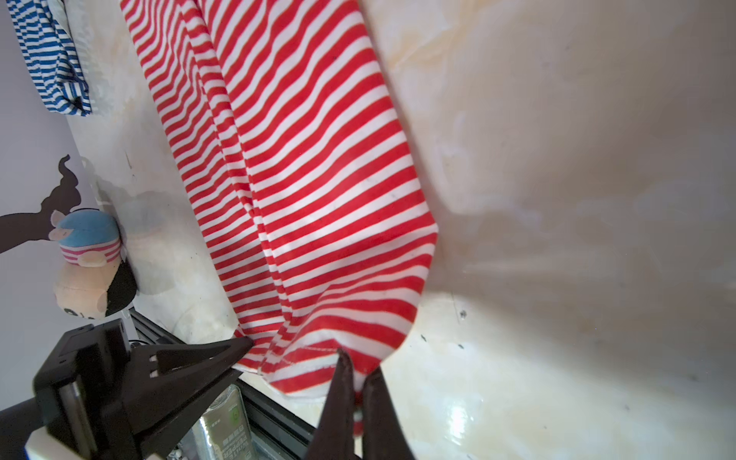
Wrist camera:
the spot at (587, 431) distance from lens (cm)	9
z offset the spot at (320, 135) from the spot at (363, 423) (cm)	5
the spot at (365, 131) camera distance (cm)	11
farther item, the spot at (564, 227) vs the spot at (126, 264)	spot at (126, 264)
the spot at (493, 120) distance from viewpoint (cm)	9
